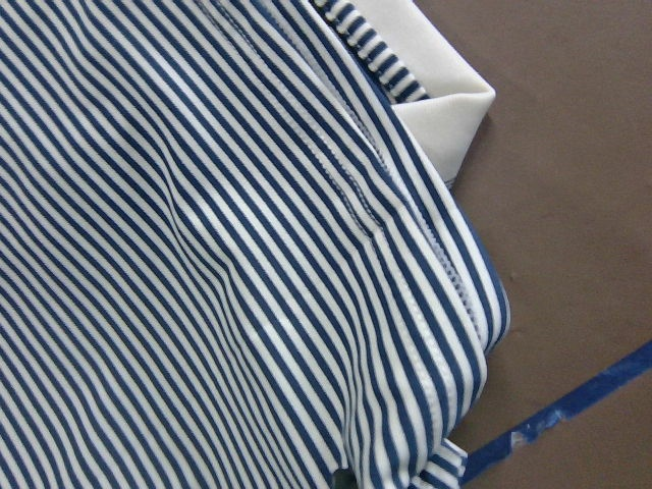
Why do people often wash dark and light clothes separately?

Dye from dark clothes can run in the wash and stain the lighter ones.

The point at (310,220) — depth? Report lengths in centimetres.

18.3 cm

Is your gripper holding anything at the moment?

I can't tell, because no gripper fingers are clearly visible in this view.

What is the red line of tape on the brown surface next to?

The line on the brown surface is blue, not red, and it runs up to the edge of the striped fabric.

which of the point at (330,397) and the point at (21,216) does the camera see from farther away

The point at (21,216)

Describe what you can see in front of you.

A piece of fabric with navy and white stripes lies rumpled over most of the view, with folds and a seam along its right side. A plain white folded piece sticks out near the top. The surface underneath is brown, with a blue line crossing the lower right.

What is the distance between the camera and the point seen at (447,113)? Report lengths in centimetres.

18.4 cm

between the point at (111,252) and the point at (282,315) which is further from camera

The point at (111,252)

